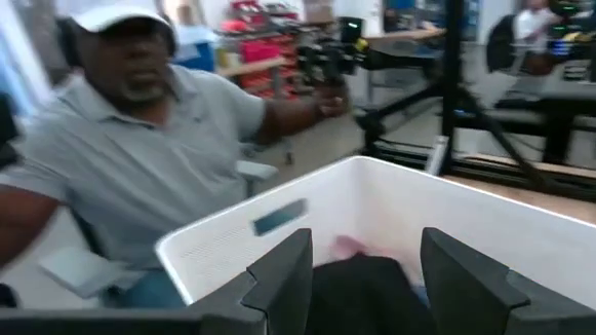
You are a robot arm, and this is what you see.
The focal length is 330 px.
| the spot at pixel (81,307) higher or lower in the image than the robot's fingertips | lower |
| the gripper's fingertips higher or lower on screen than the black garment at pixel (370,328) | higher |
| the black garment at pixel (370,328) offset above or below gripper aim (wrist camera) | down: 149 mm |
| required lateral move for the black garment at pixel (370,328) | right |
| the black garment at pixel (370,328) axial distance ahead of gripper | 121 mm |
